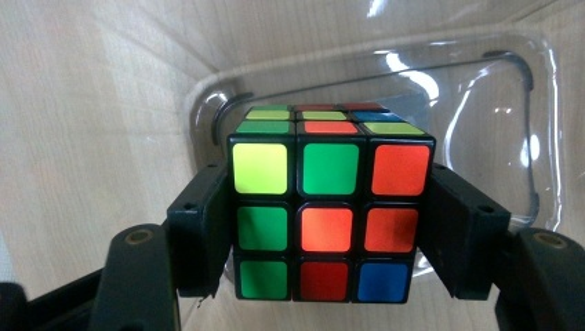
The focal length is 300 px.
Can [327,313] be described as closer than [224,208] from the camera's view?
No

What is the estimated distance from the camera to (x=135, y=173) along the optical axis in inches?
6.31

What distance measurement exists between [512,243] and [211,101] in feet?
0.451

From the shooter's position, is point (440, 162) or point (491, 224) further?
point (440, 162)

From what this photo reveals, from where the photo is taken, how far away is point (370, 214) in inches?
3.44

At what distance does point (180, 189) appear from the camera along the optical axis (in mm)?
162

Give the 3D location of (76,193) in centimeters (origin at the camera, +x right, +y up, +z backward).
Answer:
(-11.6, -1.5, -16.1)

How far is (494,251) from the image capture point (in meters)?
0.069

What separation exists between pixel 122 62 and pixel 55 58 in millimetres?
33

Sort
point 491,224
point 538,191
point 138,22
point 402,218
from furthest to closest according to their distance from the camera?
point 538,191
point 138,22
point 402,218
point 491,224

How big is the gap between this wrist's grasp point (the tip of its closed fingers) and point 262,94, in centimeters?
6.8

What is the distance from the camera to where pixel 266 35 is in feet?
0.502

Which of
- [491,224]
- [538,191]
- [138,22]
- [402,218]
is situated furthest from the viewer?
[538,191]

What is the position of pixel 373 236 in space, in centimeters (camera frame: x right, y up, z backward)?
(2.4, -2.1, -8.9)

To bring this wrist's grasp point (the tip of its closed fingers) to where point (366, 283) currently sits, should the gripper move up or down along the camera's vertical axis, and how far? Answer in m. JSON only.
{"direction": "down", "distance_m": 0.028}

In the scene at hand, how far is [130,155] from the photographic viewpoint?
159 mm

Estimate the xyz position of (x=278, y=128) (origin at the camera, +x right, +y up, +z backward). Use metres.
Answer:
(-0.004, 0.011, -0.089)

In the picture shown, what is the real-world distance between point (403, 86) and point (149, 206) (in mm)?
152

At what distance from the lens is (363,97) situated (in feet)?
0.524

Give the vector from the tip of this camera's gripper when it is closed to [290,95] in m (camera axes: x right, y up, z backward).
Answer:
(-0.009, 0.045, -0.045)

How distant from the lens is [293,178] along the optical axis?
8.5cm

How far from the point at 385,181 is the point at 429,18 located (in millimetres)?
116

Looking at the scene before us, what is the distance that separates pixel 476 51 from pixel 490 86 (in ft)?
0.066

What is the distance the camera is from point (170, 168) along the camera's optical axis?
161 mm

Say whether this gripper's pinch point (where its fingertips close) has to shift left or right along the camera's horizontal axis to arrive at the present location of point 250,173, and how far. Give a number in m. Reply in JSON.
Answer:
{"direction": "left", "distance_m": 0.021}

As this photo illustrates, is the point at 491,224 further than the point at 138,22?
No
